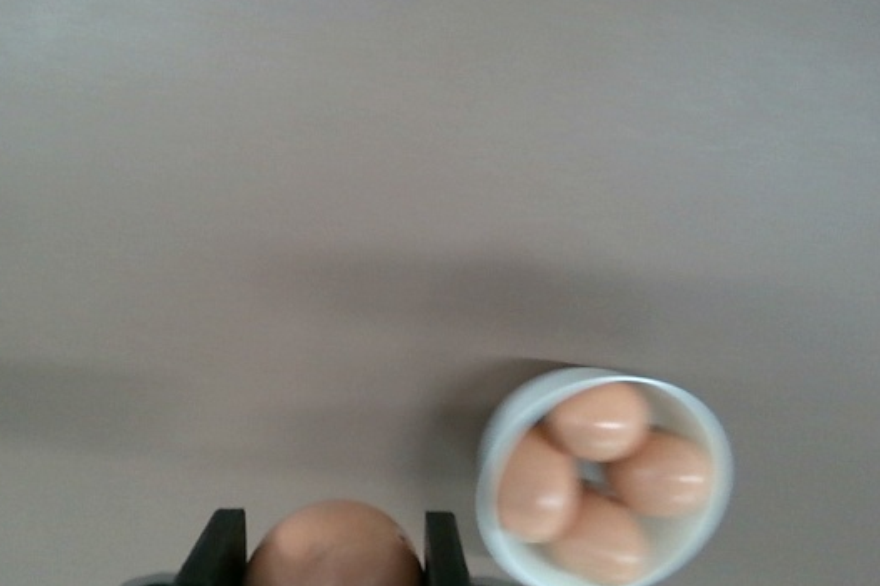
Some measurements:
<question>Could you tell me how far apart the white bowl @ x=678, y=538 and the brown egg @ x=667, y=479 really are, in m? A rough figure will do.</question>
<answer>Looks like 0.04 metres.</answer>
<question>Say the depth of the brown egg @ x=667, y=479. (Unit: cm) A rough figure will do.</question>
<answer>31 centimetres.</answer>
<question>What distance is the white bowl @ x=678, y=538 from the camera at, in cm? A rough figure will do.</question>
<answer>It's roughly 33 centimetres from the lens.</answer>
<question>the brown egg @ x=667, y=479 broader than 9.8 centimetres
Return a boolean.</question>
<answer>false</answer>
